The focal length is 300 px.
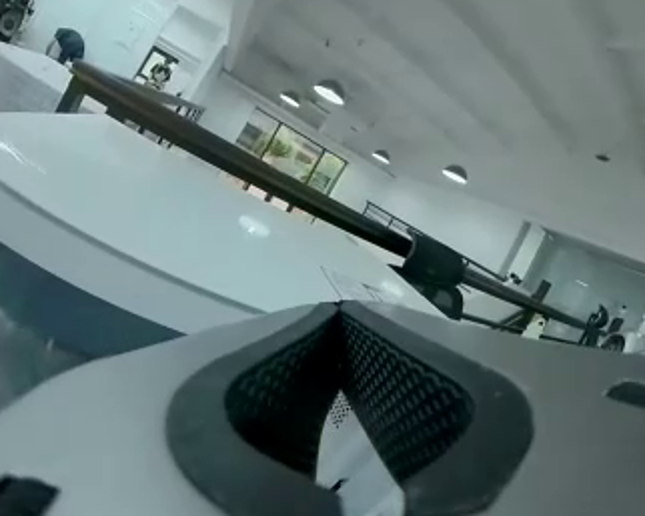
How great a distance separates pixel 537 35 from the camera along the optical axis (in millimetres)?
2116

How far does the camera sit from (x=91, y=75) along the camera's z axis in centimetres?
58.5

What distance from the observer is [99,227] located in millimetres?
119

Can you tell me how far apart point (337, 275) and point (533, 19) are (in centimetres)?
348.0

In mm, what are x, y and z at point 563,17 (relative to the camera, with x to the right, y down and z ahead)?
(2301, -2043, 1728)

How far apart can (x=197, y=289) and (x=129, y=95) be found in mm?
820

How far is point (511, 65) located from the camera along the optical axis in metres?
2.75

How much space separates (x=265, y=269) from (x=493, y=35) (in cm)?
379.5

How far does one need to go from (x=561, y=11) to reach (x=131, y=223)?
3.48 meters

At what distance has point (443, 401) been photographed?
0.07 metres

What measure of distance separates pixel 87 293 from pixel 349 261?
0.25 m

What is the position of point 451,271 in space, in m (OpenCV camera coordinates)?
(0.491, 0.066, 1.139)

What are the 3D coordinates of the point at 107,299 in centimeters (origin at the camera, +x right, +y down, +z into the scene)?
(-9.7, 2.4, 12.8)

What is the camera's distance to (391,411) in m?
0.10

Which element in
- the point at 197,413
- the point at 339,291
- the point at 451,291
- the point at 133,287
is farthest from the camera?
the point at 451,291

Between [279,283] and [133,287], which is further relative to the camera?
[279,283]

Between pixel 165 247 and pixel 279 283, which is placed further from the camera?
pixel 279 283

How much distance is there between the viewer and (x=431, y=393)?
3.09 inches

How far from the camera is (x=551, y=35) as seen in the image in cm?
201.0

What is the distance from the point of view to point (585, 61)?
6.755ft

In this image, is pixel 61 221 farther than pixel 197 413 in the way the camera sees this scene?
Yes

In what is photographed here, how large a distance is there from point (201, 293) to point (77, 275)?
0.06 metres

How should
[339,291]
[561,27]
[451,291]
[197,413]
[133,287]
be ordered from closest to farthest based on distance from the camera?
[197,413]
[133,287]
[339,291]
[451,291]
[561,27]
